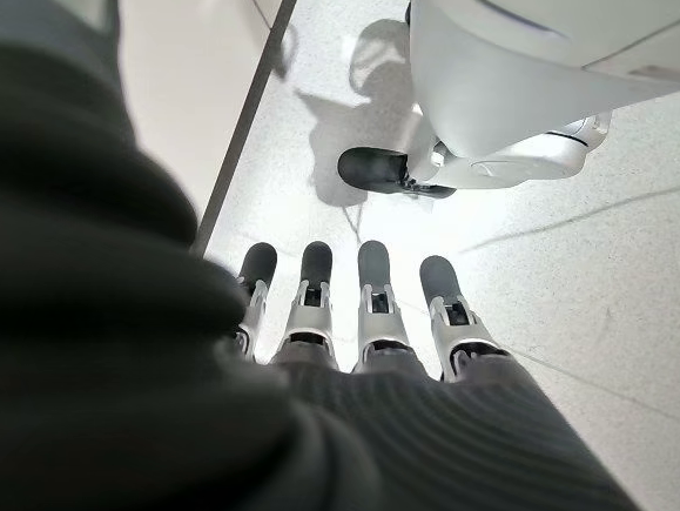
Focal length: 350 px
[INFO] point <611, 214> z distance from camera (inches): 19
[INFO] point <146, 105>-to-point <312, 121> depth gap (inches): 9
[INFO] depth at point <328, 161> (inches): 21
